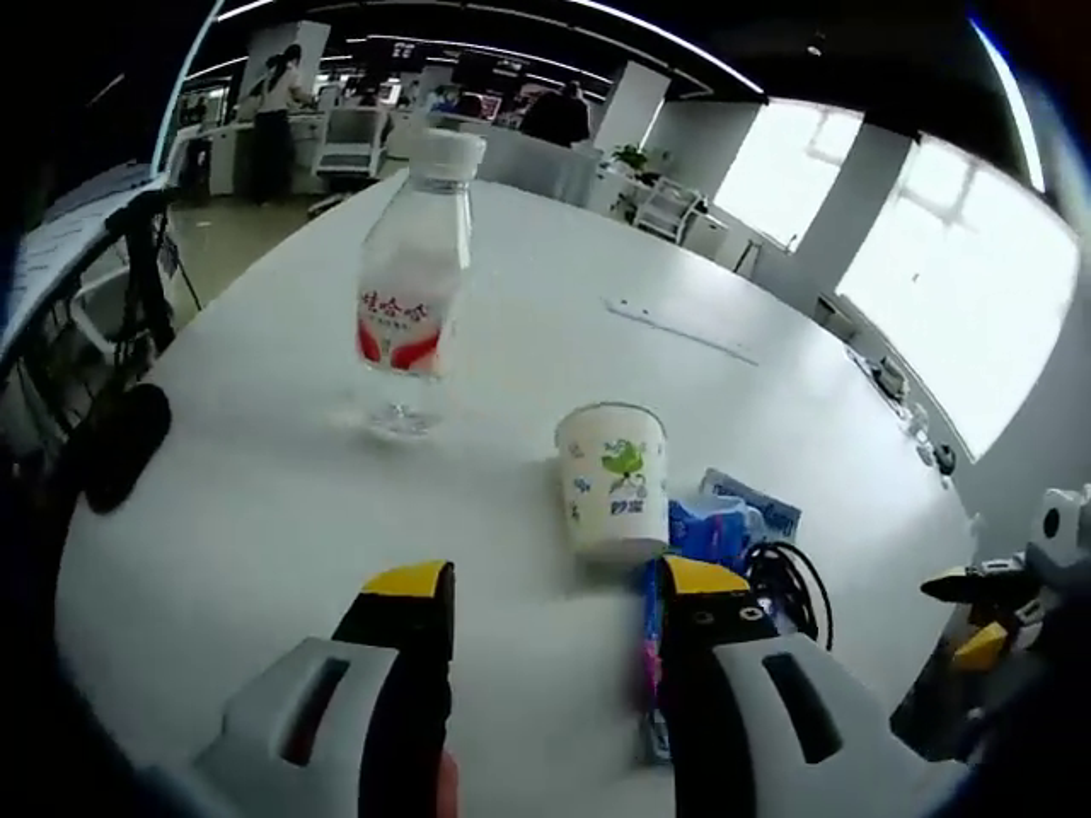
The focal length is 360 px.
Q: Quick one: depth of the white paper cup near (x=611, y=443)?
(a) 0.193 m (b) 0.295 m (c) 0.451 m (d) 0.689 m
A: (a) 0.193 m
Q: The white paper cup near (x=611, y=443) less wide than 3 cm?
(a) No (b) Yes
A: (a) No
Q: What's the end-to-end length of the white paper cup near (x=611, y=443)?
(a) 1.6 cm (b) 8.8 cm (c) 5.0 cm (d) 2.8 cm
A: (b) 8.8 cm
